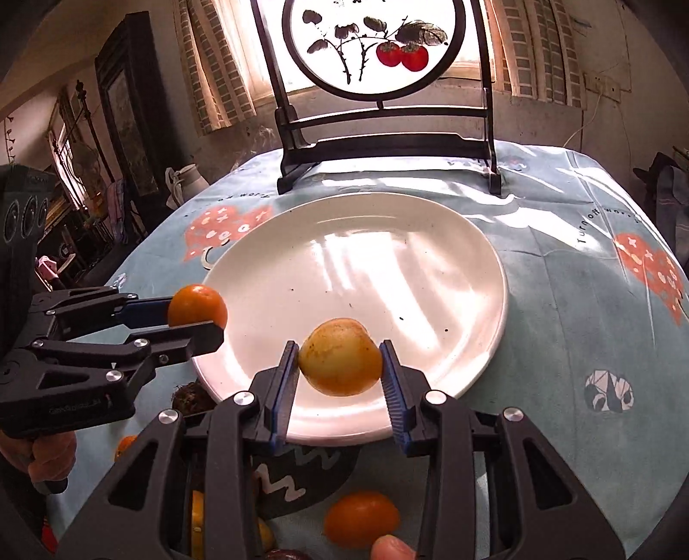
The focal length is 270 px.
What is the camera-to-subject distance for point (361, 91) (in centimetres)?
34.4

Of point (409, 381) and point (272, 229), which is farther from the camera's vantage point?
point (272, 229)

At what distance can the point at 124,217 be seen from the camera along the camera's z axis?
4.508 ft

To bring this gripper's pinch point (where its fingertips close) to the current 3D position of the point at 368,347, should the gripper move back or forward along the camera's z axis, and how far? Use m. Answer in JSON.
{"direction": "back", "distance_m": 0.023}

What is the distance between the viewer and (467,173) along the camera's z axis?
35.8cm

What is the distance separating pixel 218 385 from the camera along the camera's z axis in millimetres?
152

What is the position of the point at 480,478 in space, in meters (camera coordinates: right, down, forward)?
(0.076, 0.108, 0.099)

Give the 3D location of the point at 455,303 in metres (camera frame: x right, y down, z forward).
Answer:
(0.087, 0.017, 0.188)

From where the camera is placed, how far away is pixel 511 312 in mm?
173

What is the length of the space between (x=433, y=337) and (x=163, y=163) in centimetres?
165.5

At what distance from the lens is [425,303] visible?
0.196m

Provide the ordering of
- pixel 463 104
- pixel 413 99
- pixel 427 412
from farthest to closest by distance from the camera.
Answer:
pixel 413 99 > pixel 463 104 > pixel 427 412

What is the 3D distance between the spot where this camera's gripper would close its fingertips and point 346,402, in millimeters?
43

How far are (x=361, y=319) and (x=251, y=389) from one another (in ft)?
0.406

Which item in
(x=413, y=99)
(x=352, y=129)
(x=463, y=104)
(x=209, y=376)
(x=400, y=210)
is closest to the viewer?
(x=209, y=376)

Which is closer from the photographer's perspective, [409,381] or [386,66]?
[409,381]

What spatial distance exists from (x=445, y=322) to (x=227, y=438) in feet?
0.530

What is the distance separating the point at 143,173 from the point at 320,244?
5.511 ft

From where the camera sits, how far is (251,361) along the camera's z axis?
0.189m

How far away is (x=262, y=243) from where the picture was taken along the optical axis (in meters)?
0.278

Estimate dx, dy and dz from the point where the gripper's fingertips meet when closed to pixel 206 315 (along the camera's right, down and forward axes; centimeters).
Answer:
(-7.9, -1.6, 0.8)

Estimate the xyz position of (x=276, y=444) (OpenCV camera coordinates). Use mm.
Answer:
(-19, 49, 67)

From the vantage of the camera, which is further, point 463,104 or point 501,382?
point 463,104

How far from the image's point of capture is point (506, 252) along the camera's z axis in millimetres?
222

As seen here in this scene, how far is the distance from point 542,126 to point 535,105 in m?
0.086

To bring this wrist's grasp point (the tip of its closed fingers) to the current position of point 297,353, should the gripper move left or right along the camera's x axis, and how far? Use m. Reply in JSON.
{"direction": "left", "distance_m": 0.021}

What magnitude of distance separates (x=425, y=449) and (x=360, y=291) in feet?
0.530
